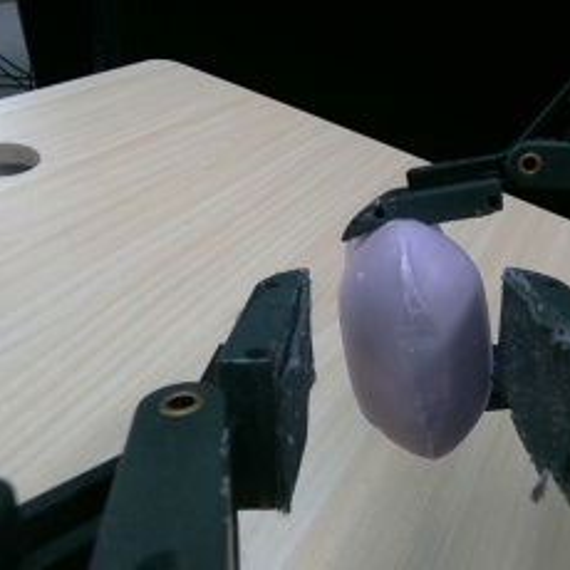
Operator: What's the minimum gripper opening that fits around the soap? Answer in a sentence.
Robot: The soap measures 3.0 cm across.
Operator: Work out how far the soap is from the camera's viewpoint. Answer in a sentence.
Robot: The range from the camera to the soap is 10.5 cm.
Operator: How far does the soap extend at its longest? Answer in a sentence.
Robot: Judging from the image, the soap is about 5.0 cm long.
